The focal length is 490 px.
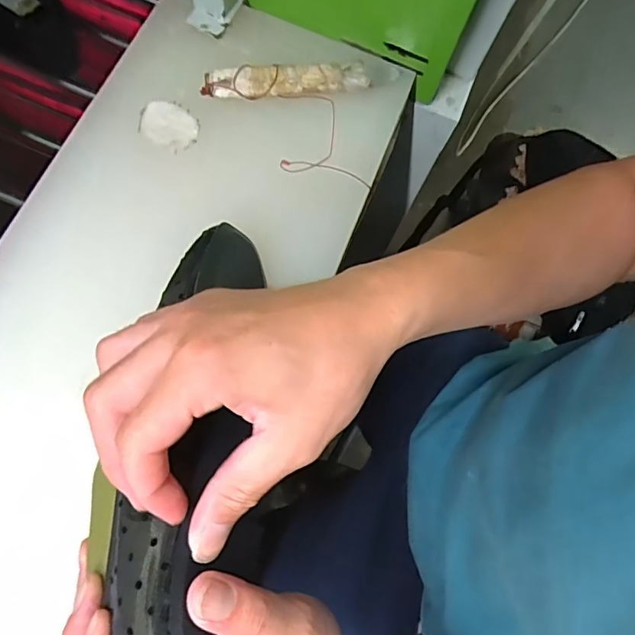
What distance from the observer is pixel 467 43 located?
0.44 metres

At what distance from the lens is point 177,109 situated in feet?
1.31

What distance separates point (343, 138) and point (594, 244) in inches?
8.14

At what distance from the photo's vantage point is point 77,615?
0.24 meters

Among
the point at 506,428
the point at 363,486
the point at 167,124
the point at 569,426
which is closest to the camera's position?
the point at 569,426

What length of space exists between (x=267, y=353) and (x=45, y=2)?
1.437ft

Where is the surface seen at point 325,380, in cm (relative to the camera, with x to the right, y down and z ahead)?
(0.4, 2.7, 21.0)

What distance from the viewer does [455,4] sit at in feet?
1.31

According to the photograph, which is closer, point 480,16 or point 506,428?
point 506,428

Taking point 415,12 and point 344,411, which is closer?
point 344,411

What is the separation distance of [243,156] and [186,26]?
14.1 cm

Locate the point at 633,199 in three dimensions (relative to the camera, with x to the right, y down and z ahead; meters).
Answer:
(0.201, -0.075, 0.307)

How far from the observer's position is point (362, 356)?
0.21m

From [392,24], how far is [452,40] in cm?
5.9

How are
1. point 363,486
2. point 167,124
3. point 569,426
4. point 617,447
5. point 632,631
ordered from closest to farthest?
point 632,631
point 617,447
point 569,426
point 167,124
point 363,486

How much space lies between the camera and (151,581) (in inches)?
8.77

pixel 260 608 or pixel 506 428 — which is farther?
pixel 506 428

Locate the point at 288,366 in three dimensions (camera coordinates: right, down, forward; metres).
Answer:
(-0.012, 0.021, 0.204)

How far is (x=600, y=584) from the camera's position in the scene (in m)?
0.23

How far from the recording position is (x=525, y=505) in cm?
28.9

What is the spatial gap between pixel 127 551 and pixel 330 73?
382mm

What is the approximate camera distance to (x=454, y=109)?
0.47 m

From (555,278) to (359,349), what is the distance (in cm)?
15.9
